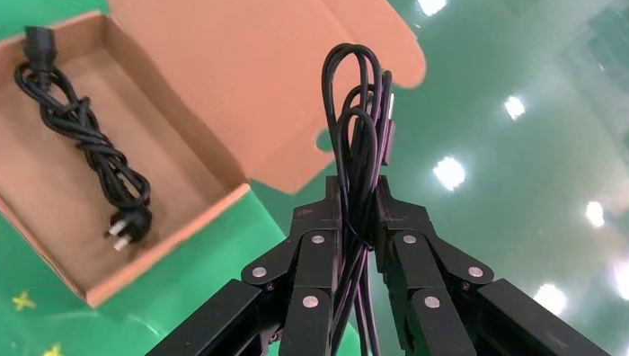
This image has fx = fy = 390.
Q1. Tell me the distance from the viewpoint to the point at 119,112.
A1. 42.9 cm

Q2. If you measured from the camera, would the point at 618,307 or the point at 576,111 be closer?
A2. the point at 618,307

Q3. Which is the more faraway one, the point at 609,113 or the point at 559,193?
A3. the point at 609,113

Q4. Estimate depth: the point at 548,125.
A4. 94.9 cm

